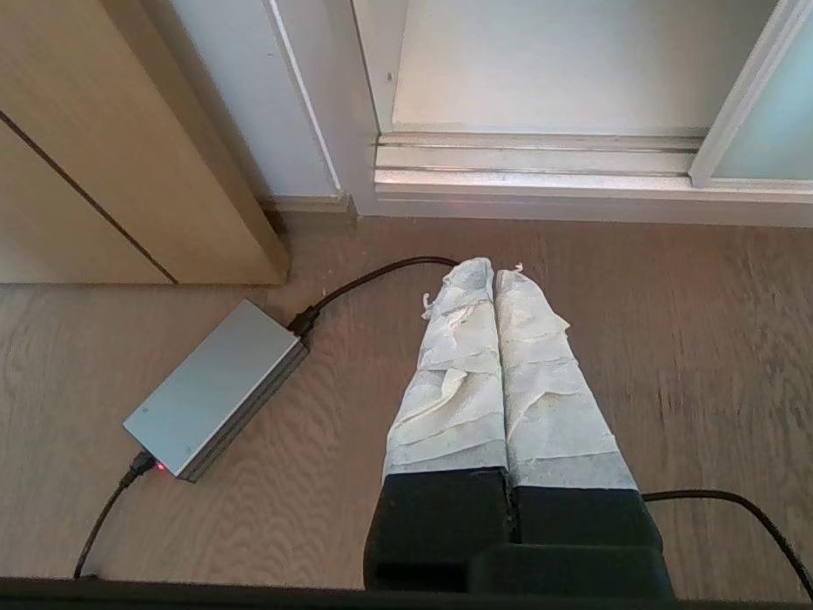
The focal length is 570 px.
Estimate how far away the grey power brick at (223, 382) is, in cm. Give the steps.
Actual span ≈ 21.1 cm
Edge pixels: (154, 458), (279, 322)
Span in the image = √((279 - 154)² + (458 - 322)²) = 185 px
Depth = focal length · actual span / span in the image = 570 · 21.1 / 185 = 65.0 cm
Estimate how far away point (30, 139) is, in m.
0.51
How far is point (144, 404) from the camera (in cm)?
68.4
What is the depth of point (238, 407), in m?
0.68
